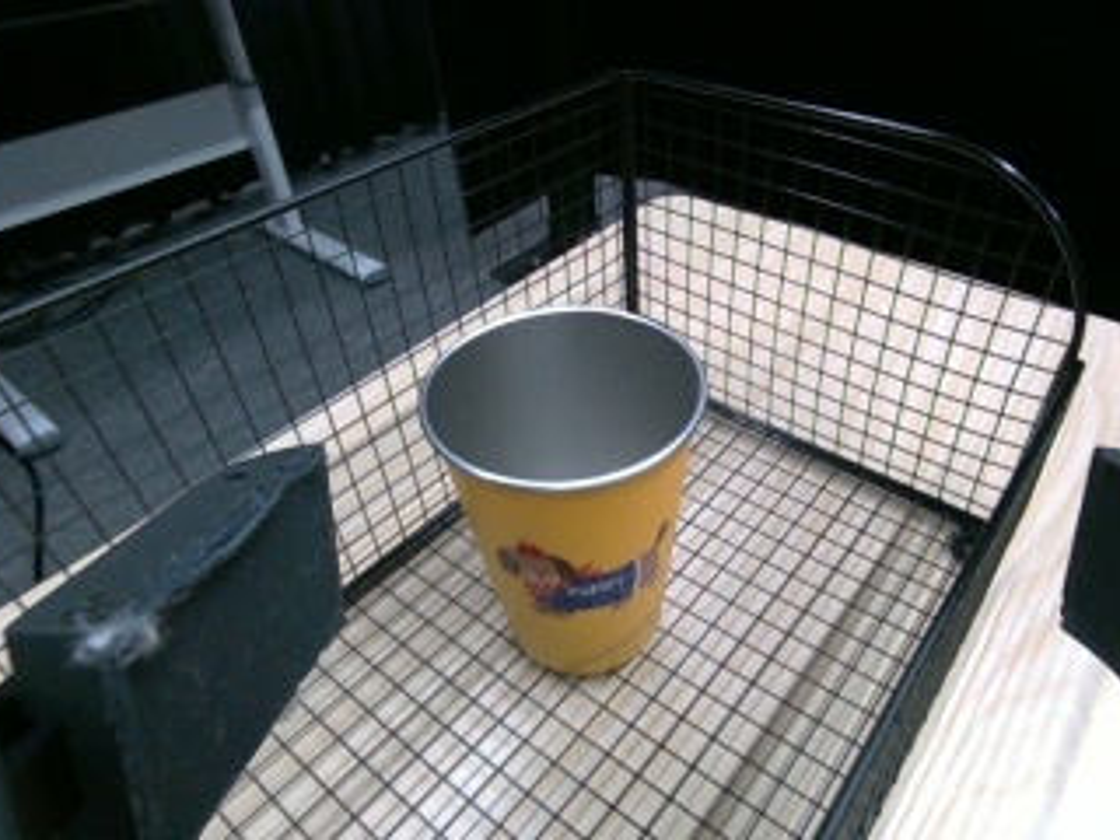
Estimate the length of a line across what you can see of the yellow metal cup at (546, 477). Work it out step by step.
Real size ≈ 11.5 cm
Opposite edges: (513, 632), (583, 311)
Size in pixels = √((583 - 513)² + (632 - 311)²) = 329 px
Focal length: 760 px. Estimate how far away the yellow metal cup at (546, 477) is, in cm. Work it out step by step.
Depth = focal length × real size / size in pixels = 760 × 11.5 / 329 = 26.6 cm
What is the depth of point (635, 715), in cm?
27.4
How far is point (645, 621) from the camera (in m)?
0.271
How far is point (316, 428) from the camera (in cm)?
39.9
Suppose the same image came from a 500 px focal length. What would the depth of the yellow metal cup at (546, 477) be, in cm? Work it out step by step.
Depth = focal length × real size / size in pixels = 500 × 11.5 / 329 = 17.5 cm
